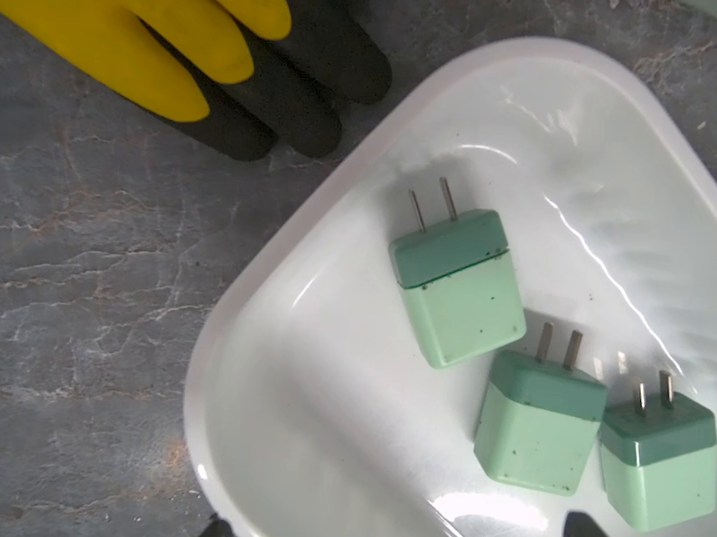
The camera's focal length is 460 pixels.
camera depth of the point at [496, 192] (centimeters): 19
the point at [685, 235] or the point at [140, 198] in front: point at [685, 235]
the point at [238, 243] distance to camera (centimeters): 18
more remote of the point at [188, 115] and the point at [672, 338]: point at [672, 338]
